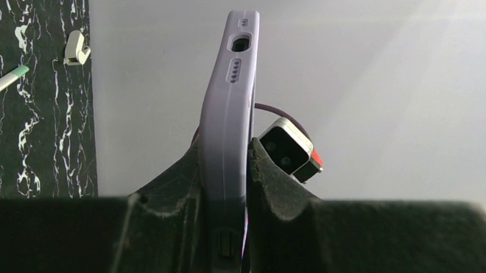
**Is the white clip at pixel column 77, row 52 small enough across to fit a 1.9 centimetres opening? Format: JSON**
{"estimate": false}

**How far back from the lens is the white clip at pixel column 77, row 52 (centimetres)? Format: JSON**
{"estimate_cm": 58.4}

